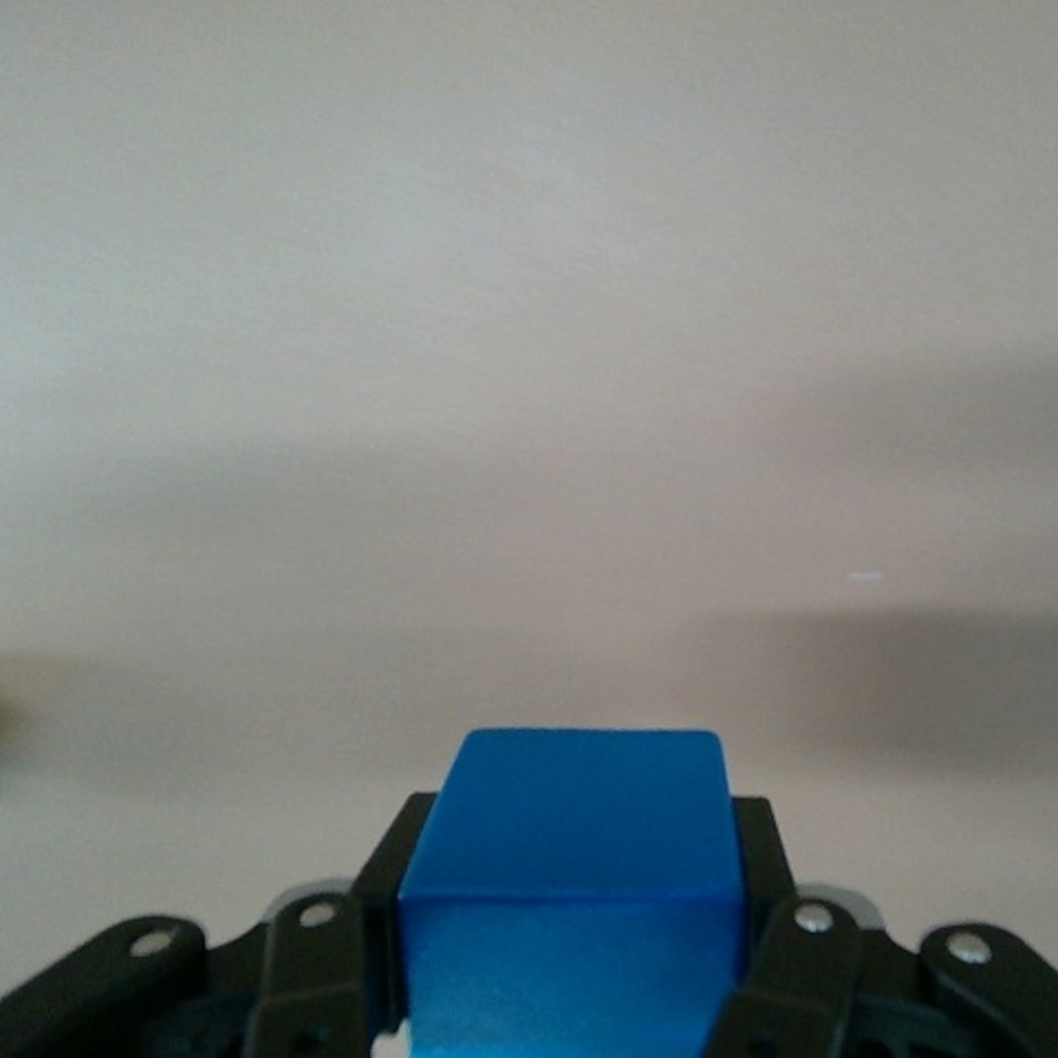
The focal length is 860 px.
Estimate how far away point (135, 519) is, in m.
0.335
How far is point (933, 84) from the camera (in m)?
0.238
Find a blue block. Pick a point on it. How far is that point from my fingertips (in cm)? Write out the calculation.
Where the fingertips would meet: at (595, 843), depth ~ 16.4 cm
Blue block: at (576, 873), depth ~ 12.8 cm
Ahead = object depth - fingertip depth = 12.8 - 16.4 = -3.6 cm
Right of the fingertips ~ -0.1 cm
Down from the fingertips ~ -0.8 cm
Total distance = sqrt(ahead**2 + right**2 + down**2) = sqrt((-3.6)**2 + (-0.1)**2 + (-0.8)**2) = 3.7 cm
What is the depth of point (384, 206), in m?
0.280
